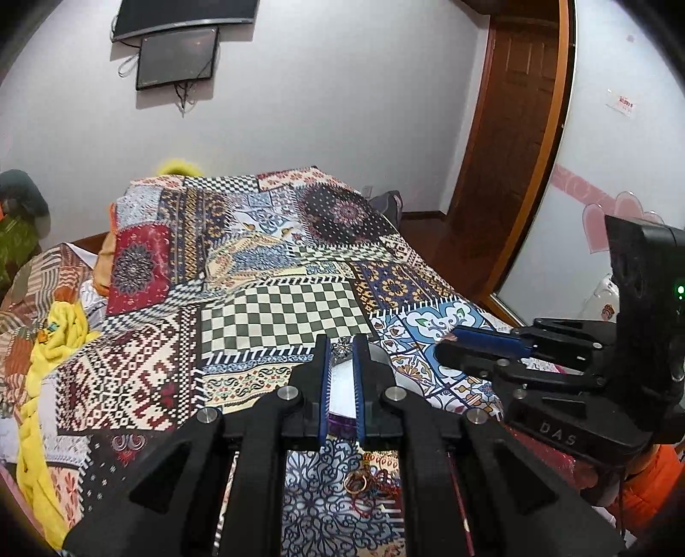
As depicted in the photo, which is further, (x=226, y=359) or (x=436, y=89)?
(x=436, y=89)

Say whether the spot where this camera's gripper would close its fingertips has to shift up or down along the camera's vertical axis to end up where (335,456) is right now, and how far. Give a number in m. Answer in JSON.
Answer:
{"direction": "down", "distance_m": 0.114}

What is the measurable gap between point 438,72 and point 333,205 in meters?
1.578

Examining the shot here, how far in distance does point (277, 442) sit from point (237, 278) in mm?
337

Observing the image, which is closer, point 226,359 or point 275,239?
point 226,359

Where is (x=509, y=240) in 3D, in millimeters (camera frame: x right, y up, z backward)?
(807, 176, -1087)

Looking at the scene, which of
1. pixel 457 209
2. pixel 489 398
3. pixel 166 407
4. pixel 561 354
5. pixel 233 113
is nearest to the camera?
pixel 561 354

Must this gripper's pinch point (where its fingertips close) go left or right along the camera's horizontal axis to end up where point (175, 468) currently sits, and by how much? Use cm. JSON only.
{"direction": "left", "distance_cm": 4.5}

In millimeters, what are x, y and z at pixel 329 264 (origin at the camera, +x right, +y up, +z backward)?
(-22, 19, -409)

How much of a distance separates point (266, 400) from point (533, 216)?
4.325ft

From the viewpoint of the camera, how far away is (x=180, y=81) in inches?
30.71

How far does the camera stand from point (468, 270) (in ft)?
5.573

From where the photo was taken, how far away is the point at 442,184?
2.085 meters

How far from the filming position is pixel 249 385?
230mm

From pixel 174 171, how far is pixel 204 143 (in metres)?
0.218

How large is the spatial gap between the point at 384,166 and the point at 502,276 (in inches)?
42.50

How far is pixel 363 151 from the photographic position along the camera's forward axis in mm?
1570

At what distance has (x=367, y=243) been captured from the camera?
67.3cm

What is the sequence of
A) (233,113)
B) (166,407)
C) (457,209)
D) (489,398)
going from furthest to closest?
(457,209)
(233,113)
(489,398)
(166,407)

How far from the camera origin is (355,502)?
146 mm

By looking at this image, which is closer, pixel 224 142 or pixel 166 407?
pixel 166 407

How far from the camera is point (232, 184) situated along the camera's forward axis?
0.731 meters

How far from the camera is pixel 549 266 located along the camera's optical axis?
3.061 feet

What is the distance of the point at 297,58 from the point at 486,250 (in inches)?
72.09

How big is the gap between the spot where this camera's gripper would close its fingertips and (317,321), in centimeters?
19.0

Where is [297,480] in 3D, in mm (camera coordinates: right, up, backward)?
(-35, -158, -157)

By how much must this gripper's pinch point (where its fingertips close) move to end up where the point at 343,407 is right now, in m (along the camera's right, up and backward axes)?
(0.001, -0.074, -0.068)
